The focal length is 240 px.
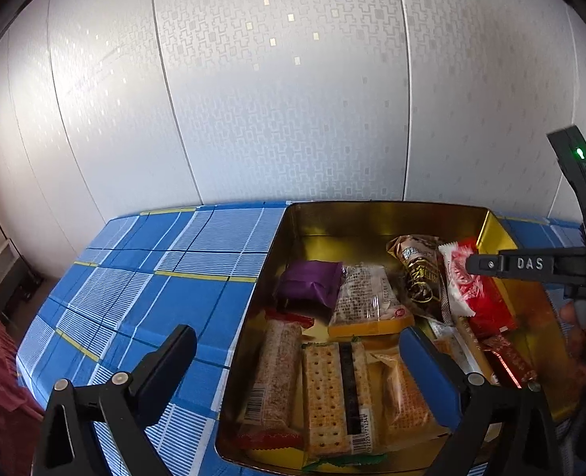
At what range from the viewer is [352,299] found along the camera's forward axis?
19.9 centimetres

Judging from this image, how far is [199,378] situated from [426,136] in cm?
43.9

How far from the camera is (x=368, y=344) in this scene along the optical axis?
0.630ft

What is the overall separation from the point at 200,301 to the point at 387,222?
24.8 centimetres

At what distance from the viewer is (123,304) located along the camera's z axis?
26.9 centimetres

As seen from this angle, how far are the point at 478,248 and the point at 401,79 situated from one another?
26.7cm

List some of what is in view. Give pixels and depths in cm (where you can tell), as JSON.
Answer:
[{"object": "white patterned wall", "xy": [299, 97], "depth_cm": 32.5}, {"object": "gold tin", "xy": [378, 216], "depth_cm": 29.1}, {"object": "purple pack", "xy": [309, 283], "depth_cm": 21.7}, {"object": "clear-wrapped cake", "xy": [365, 299]}, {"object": "blue checked tablecloth", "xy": [141, 295], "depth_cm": 28.0}]

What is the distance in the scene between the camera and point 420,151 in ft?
1.114

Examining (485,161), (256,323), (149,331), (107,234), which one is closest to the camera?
(256,323)

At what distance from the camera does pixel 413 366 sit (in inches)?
3.35

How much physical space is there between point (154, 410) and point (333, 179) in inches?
15.66

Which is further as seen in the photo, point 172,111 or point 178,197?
point 178,197

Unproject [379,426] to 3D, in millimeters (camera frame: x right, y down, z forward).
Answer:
(61, 131, 125)

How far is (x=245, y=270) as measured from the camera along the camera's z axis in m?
0.292

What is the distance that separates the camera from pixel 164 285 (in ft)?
0.949

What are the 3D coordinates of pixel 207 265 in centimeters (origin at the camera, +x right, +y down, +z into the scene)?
(-11.5, 3.5, 31.1)

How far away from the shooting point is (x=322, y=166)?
392mm

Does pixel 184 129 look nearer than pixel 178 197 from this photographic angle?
Yes
